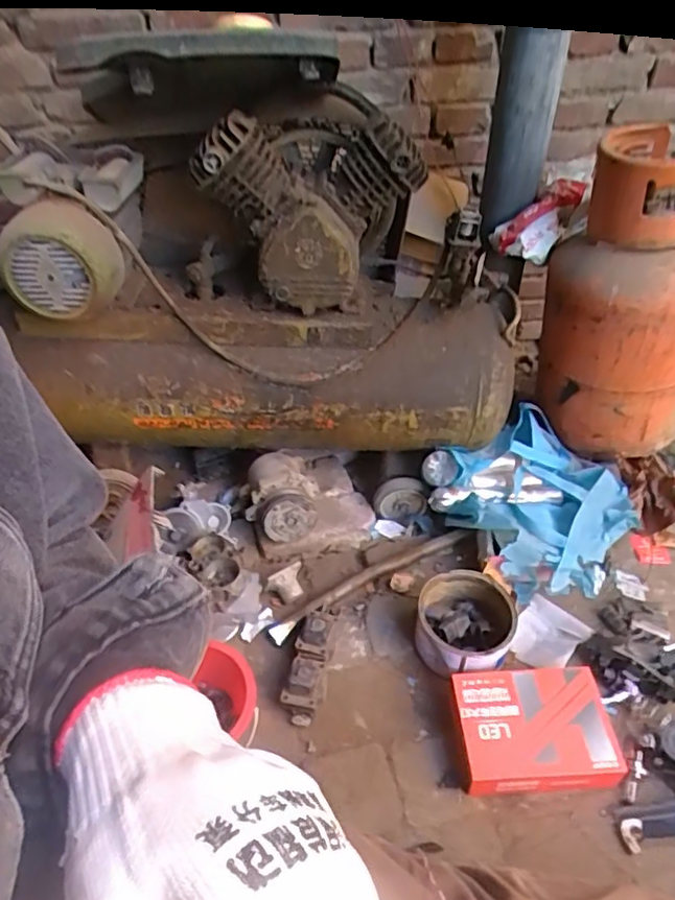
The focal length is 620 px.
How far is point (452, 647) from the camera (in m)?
0.96
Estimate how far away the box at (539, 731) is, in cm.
88.1
